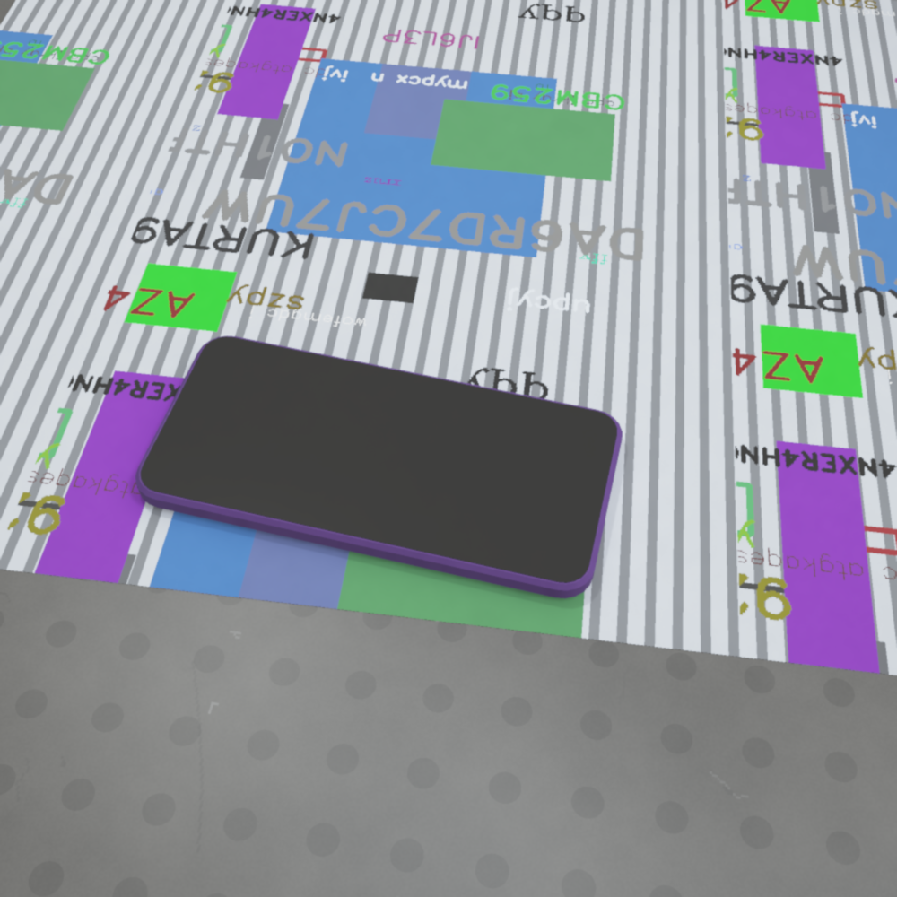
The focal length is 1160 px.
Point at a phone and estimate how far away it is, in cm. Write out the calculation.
Location: (387, 465)
Edges: (164, 416), (606, 510)
Span in pixels = sqrt((606 - 164)**2 + (510 - 416)**2) = 452 px
Actual span ~ 15.9 cm
Depth = focal length * actual span / span in pixels = 1160 * 15.9 / 452 = 40.8 cm
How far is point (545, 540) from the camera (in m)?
0.383
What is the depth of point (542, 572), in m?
0.376
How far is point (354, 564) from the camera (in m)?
0.387
